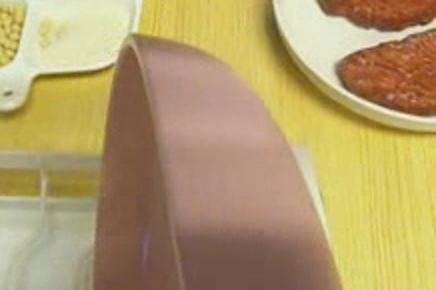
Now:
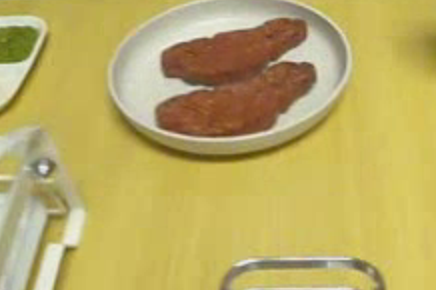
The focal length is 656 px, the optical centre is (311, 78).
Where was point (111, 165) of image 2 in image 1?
[302, 141]
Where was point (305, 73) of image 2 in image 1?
out of view
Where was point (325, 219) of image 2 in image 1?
out of view
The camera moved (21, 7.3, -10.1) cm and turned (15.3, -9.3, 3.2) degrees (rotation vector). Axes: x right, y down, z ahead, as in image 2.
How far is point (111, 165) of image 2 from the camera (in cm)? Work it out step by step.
Match in image 1: (302, 141)
Lens distortion: too large to triangulate
Depth by eye ≈ 46.3 cm
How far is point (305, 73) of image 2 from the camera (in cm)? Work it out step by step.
Match in image 1: out of view, so can't triangulate
Depth by eye ≈ 52.5 cm
